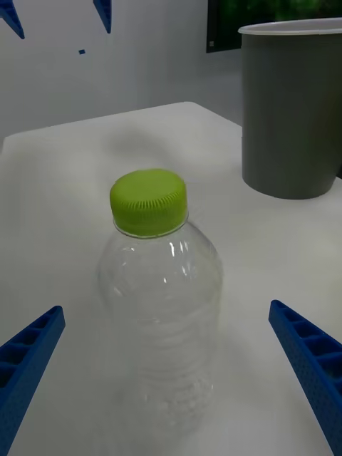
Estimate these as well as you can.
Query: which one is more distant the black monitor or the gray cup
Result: The black monitor
